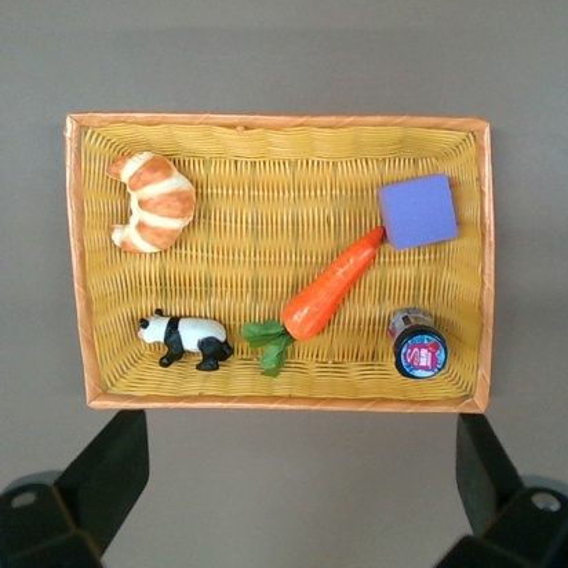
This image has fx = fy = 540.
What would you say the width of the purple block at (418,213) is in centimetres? 6.5 centimeters
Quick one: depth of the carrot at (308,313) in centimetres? 52.7 centimeters
